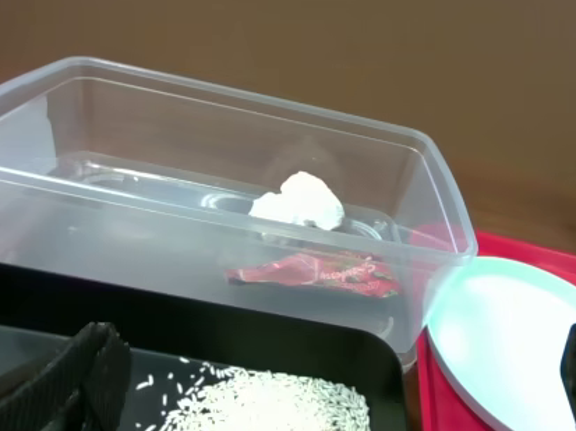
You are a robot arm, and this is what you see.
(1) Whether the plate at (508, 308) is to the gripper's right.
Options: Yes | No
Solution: Yes
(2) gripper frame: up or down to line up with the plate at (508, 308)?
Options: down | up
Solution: down
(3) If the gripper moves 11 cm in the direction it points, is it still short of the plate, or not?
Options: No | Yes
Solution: Yes
